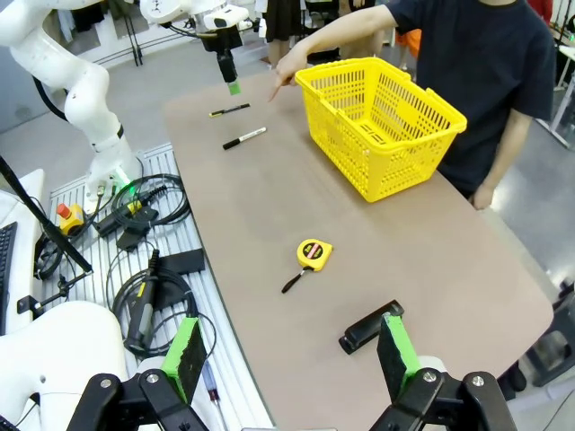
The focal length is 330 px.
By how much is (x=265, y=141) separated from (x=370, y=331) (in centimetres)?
57.6

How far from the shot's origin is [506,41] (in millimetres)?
543

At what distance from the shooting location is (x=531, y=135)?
2325 millimetres

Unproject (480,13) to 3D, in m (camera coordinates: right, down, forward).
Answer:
(0.452, -0.493, 0.553)

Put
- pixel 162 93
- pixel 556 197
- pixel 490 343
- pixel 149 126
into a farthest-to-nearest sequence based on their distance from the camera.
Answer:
pixel 162 93 > pixel 149 126 > pixel 556 197 > pixel 490 343

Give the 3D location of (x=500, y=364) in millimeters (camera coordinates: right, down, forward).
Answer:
(388, 258, 462)

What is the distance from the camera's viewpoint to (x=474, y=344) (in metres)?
0.493

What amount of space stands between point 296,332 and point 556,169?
9.186 feet

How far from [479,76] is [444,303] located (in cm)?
55.7

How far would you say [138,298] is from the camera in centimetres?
68.6

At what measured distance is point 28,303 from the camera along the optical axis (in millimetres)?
644

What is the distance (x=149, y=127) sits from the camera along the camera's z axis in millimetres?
2534

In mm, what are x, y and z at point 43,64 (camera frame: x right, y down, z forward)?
(-601, -389, 565)

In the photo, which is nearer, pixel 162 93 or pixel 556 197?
pixel 556 197

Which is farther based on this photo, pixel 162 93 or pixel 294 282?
pixel 162 93

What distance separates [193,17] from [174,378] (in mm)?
712

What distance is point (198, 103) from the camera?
102.0cm

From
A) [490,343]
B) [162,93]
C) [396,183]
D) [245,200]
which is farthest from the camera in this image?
[162,93]

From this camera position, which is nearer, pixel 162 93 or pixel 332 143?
pixel 332 143

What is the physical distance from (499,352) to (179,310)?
689mm

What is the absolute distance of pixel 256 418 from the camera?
1.853 feet

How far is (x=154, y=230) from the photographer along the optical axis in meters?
0.871

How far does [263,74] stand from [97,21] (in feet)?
11.438
